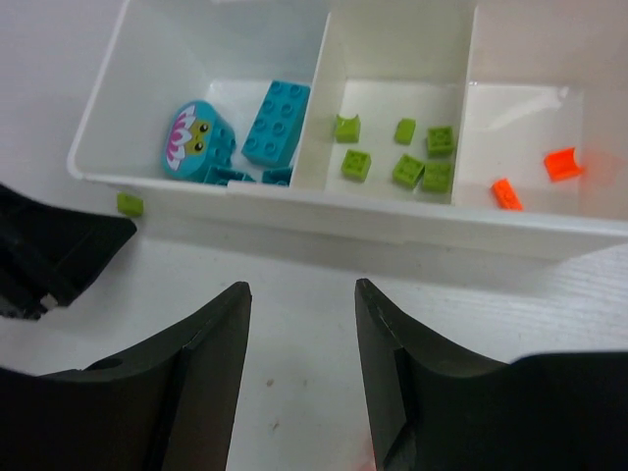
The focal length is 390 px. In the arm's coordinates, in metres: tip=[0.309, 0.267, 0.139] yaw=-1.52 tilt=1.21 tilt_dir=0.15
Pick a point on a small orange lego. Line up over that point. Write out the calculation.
Small orange lego: pixel (561, 166)
Going straight down, the gripper lands at: (354, 321)
Error right in the image ≈ 0.137 m
Error up in the image ≈ 0.088 m
Image right, in the arm's axes = (cos(yaw), sin(yaw)) = (cos(-1.52), sin(-1.52)) = (0.051, -0.999)
Image up, in the arm's axes = (-sin(yaw), cos(yaw)) = (0.999, 0.051)
Move = error right * image right + error up * image up = 0.137 * (0.051, -0.999) + 0.088 * (0.999, 0.051) = (0.095, -0.132) m
Goal = tip + move = (0.309, 0.267) + (0.095, -0.132) = (0.404, 0.135) m
Length of the move = sqrt(0.095^2 + (-0.132)^2) = 0.163 m
Lined up to begin with (within 0.02 m)? 0.163 >= 0.02, so no
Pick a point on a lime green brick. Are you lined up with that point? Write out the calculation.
Lime green brick: pixel (356, 164)
Going straight down, the gripper lands at: (354, 321)
Error right in the image ≈ 0.008 m
Error up in the image ≈ 0.106 m
Image right, in the arm's axes = (cos(yaw), sin(yaw)) = (cos(-1.52), sin(-1.52)) = (0.051, -0.999)
Image up, in the arm's axes = (-sin(yaw), cos(yaw)) = (0.999, 0.051)
Move = error right * image right + error up * image up = 0.008 * (0.051, -0.999) + 0.106 * (0.999, 0.051) = (0.106, -0.003) m
Goal = tip + move = (0.309, 0.267) + (0.106, -0.003) = (0.415, 0.264) m
Length of the move = sqrt(0.106^2 + (-0.003)^2) = 0.106 m
Lined up (within 0.02 m)? 0.106 >= 0.02, so no
